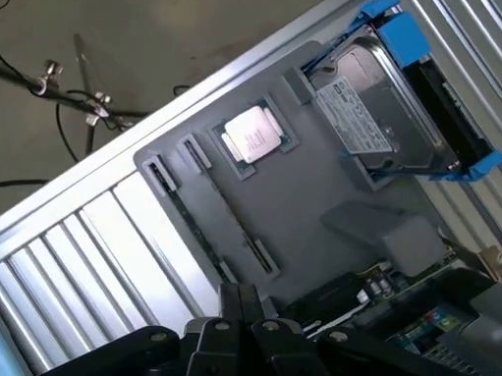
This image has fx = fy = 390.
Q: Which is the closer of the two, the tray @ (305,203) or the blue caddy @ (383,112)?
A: the blue caddy
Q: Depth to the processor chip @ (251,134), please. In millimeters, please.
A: 347 millimeters
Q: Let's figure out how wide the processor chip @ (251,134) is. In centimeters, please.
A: 5.0 centimeters
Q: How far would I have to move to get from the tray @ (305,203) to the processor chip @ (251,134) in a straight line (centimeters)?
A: 8.2 centimeters
